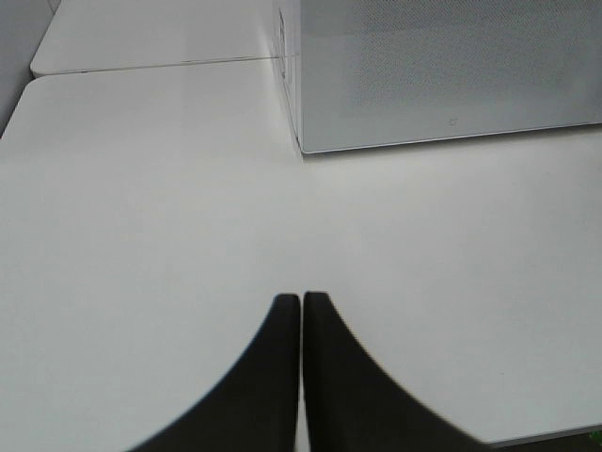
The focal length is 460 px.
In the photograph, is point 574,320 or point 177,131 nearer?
point 574,320

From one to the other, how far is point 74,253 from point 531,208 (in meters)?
0.44

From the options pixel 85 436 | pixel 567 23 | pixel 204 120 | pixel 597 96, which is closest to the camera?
pixel 85 436

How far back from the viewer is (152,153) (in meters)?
0.54

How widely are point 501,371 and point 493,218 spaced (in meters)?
0.15

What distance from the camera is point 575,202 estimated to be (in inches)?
18.12

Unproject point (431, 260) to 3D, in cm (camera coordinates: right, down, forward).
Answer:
(11.9, 5.0, 42.0)

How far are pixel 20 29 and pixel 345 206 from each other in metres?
0.56

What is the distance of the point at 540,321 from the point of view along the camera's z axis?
1.229 feet

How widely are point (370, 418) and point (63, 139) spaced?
58.9 cm

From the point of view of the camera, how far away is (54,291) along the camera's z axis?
41.7 centimetres

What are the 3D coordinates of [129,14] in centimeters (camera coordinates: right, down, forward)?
(-28.5, -32.0, 78.7)

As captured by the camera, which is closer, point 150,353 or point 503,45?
point 150,353

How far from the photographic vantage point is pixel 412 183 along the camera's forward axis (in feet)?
1.60

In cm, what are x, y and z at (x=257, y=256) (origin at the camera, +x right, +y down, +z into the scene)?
(-3.9, 4.8, 43.4)

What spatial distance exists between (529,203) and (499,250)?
7.3 cm

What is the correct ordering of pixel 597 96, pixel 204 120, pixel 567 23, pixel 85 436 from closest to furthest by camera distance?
pixel 85 436 < pixel 567 23 < pixel 597 96 < pixel 204 120

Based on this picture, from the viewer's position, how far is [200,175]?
0.51m

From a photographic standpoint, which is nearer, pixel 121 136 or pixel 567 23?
pixel 567 23

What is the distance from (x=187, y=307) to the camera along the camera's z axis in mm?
400

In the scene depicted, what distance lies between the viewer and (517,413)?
333 mm

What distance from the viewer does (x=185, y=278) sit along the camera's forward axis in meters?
0.42

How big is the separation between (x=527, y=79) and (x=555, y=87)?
0.119ft
